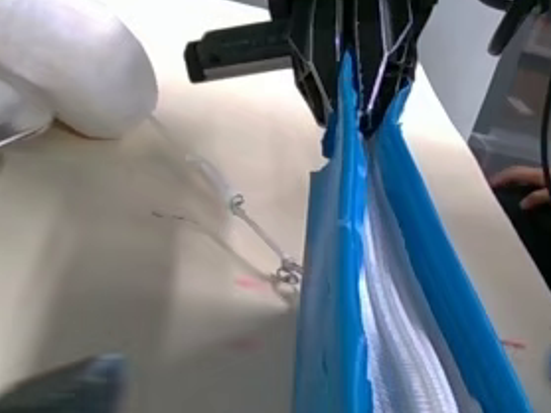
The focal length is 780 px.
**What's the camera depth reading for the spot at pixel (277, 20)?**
Along the camera's viewing axis, the spot at pixel (277, 20) is 258 millimetres out.

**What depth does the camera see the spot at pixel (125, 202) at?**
From the viewpoint of this photo, the spot at pixel (125, 202) is 285 millimetres away.

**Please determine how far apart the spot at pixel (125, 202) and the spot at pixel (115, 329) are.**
The spot at pixel (125, 202) and the spot at pixel (115, 329) are 85 millimetres apart.

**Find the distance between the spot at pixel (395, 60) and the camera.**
The distance from the camera to the spot at pixel (395, 60) is 213 millimetres.

